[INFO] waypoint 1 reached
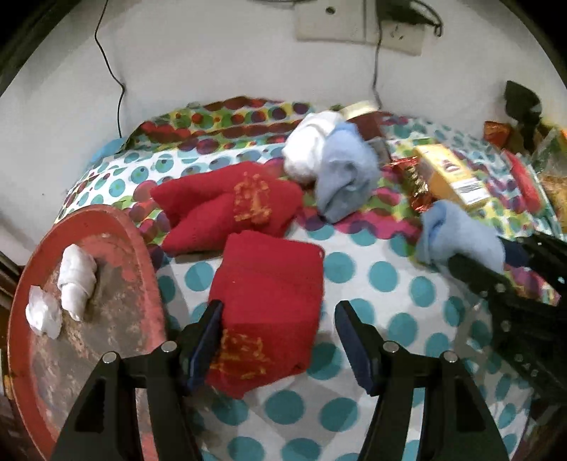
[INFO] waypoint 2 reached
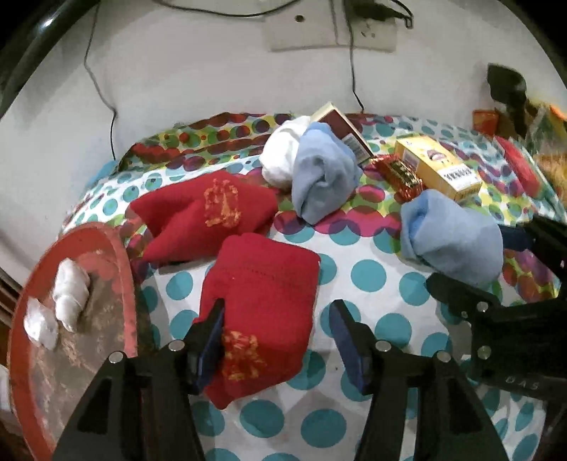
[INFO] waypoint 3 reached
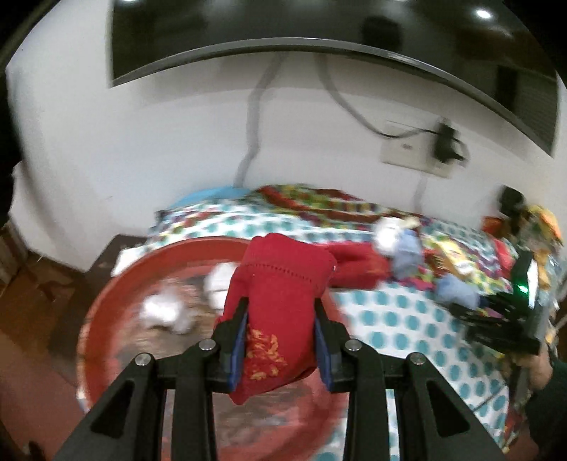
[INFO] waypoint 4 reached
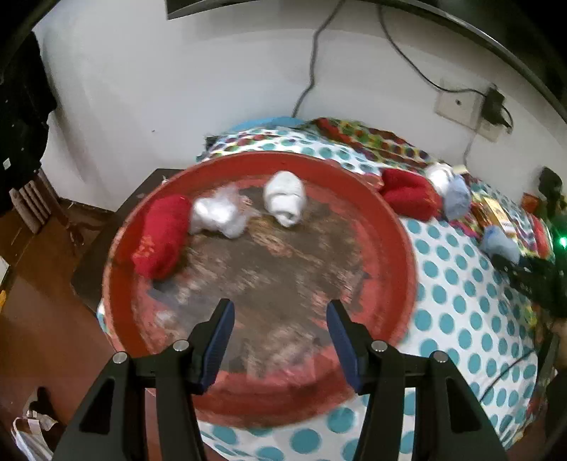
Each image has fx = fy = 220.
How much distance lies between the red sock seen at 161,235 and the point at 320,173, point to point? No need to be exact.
0.22 metres
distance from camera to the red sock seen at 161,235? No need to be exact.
0.19 metres
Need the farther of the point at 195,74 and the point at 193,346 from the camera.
the point at 195,74
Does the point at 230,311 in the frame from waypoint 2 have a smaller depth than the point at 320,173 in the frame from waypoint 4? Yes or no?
yes
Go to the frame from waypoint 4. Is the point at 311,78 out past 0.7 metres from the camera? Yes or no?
no
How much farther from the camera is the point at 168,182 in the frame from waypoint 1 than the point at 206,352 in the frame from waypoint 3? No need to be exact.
0.06 metres
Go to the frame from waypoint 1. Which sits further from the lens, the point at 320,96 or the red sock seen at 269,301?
the point at 320,96
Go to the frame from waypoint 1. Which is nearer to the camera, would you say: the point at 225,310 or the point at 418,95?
the point at 225,310
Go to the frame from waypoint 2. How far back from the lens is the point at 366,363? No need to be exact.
0.06 metres
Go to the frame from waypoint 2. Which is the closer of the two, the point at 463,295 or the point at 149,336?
the point at 463,295
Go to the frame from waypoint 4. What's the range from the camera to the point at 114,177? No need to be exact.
0.77 metres
